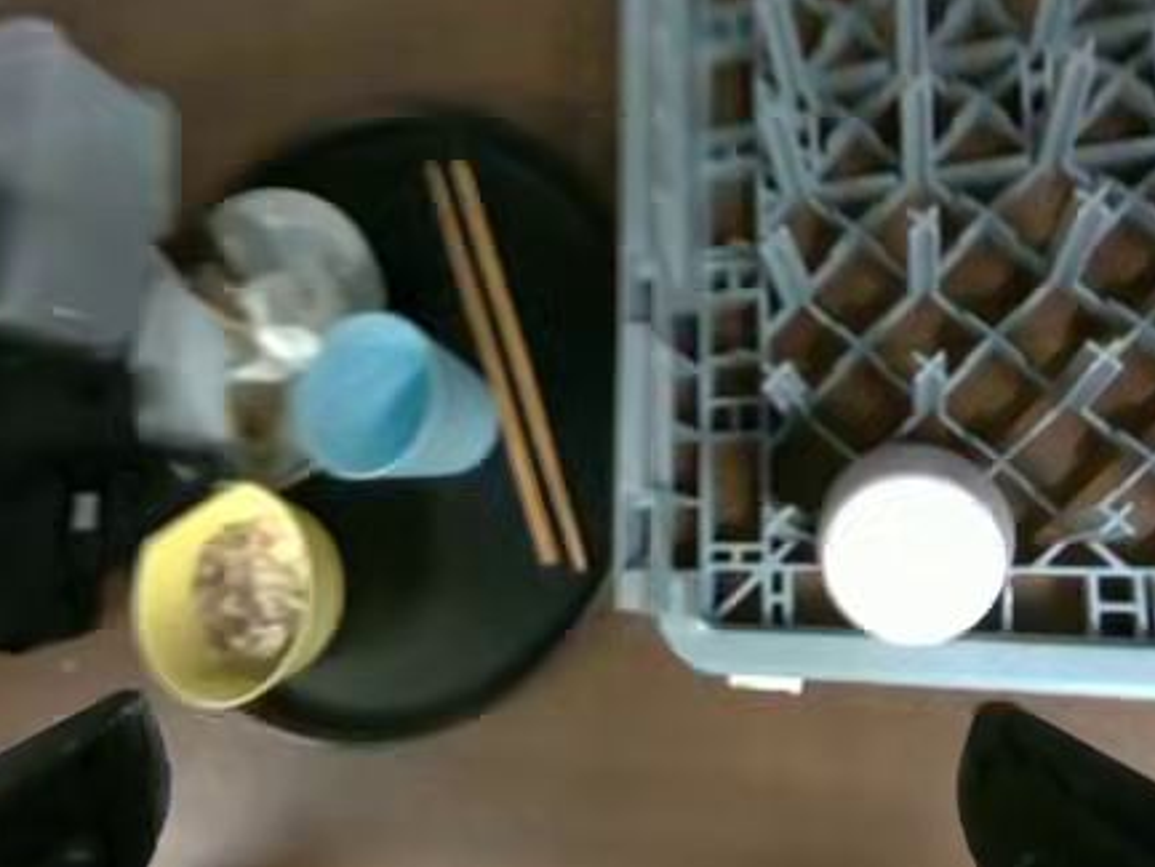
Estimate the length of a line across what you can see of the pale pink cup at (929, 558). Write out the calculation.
True size ≈ 6.3 cm
Endpoints: (844, 473), (985, 614)
Size in the image = √((985 − 844)² + (614 − 473)²) = 199 px
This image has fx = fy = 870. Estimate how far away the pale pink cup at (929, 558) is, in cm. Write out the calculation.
Distance = focal length × true size / size in the image = 870 × 6.3 / 199 = 27.5 cm
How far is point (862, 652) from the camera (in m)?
0.354
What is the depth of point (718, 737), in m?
0.401
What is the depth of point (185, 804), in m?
0.515
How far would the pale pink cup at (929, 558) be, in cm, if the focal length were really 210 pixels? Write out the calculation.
Distance = focal length × true size / size in the image = 210 × 6.3 / 199 = 6.6 cm
